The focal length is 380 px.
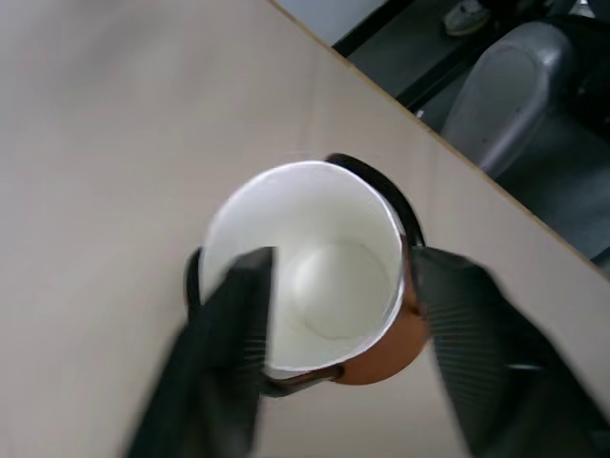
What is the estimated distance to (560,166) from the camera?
869mm

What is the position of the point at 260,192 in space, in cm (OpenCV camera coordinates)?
(-1.8, -1.6, 15.4)

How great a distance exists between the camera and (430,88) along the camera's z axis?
851mm

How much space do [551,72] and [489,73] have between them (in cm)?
5.5

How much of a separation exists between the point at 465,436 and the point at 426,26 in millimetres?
1084

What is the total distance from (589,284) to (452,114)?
28.8cm

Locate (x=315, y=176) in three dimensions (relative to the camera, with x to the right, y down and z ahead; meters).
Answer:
(0.004, -0.022, 0.150)

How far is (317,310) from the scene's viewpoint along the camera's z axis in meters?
0.193

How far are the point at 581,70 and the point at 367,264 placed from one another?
1.065 feet

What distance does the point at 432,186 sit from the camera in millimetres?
250

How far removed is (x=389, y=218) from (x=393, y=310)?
0.033 m

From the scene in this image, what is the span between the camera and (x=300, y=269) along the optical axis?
0.624 ft

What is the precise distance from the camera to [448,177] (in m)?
0.249

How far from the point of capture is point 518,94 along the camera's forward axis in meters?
0.370

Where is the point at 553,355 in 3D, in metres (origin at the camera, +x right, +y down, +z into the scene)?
(0.045, 0.023, 0.068)

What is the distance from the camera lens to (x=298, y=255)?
0.617 feet

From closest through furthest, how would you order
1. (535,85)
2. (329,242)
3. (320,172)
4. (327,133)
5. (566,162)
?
(320,172) → (329,242) → (327,133) → (535,85) → (566,162)

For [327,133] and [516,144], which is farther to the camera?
[516,144]

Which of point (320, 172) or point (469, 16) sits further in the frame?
point (469, 16)

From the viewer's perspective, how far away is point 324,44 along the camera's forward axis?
306 millimetres

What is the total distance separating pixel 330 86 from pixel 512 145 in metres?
0.240

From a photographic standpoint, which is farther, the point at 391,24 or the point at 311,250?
the point at 391,24

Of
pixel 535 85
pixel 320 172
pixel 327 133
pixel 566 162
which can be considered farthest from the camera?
pixel 566 162
